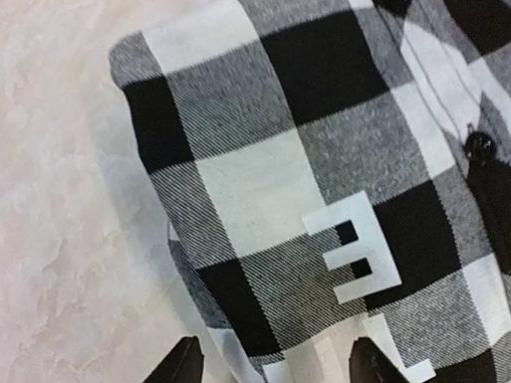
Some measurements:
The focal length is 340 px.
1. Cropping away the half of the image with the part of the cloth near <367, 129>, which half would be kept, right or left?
left
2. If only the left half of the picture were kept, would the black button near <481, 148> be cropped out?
yes
